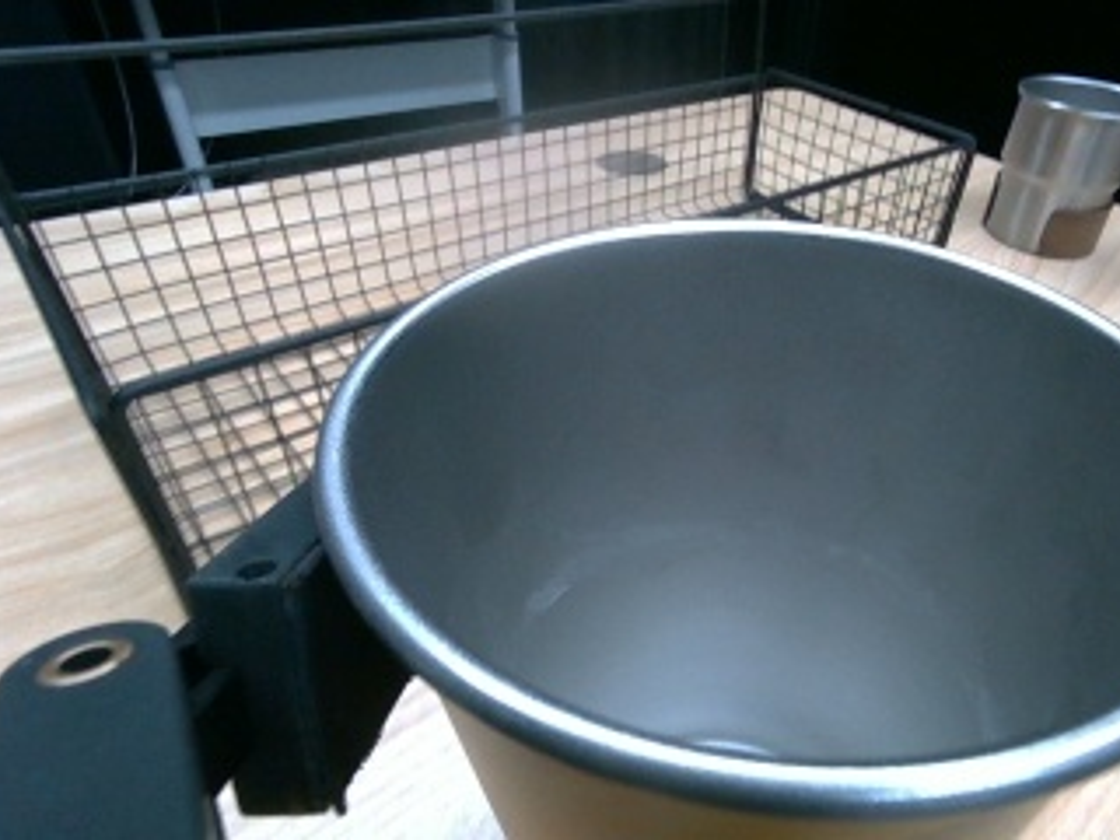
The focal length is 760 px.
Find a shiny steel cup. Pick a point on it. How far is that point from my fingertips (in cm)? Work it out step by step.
Where the fingertips would meet: pixel (740, 471), depth ≈ 11.4 cm
Shiny steel cup: pixel (1079, 124), depth ≈ 40.4 cm
Forward = object depth − fingertip depth = 40.4 − 11.4 = 29.0 cm
Right of the fingertips ≈ 20.6 cm
Down from the fingertips ≈ -16.6 cm
Straight-line distance = √(forward² + right² + down²) = √(29.0² + 20.6² + (-16.6)²) = 39.3 cm
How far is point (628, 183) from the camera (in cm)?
49.2
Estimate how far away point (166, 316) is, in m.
0.336
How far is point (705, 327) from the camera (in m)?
0.114
